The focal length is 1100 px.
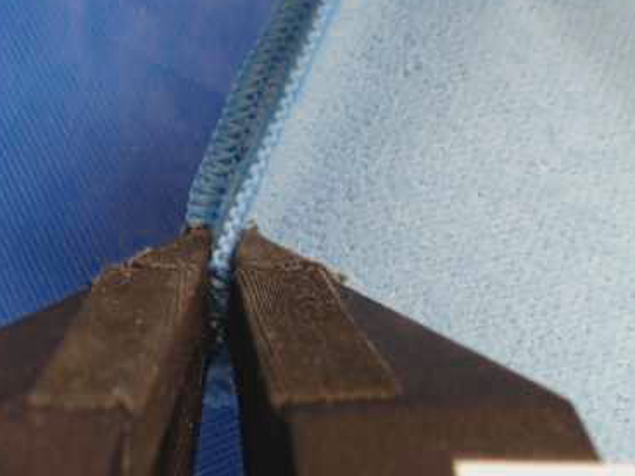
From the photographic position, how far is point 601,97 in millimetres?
202

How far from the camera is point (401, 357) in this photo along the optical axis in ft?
0.344

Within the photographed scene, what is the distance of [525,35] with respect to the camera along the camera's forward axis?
0.670 ft

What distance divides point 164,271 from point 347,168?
62 millimetres

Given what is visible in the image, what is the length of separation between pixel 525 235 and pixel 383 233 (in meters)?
0.024

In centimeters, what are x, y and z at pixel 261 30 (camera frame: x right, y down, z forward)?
(-1.1, -4.0, 21.2)

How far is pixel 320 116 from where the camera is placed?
0.636 feet

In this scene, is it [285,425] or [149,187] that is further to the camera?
[149,187]

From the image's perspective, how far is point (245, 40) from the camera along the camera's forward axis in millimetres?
211

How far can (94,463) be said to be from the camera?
85 millimetres

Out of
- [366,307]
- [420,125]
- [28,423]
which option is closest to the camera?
[28,423]

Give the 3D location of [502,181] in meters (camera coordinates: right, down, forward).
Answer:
(0.032, -0.010, 0.194)

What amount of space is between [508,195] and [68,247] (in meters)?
0.078

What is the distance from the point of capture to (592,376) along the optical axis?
0.599 feet

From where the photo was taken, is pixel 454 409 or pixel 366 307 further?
pixel 366 307

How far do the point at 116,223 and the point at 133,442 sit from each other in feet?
0.361

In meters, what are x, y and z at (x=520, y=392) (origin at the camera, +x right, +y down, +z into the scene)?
(0.017, 0.013, 0.096)

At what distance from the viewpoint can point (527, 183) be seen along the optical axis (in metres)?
0.194

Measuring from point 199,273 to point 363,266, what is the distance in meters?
0.052

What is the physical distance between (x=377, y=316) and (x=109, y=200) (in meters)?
0.091

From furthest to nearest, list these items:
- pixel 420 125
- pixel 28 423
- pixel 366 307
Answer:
pixel 420 125
pixel 366 307
pixel 28 423

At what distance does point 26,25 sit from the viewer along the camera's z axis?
21.6 centimetres

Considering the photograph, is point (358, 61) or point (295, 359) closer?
point (295, 359)
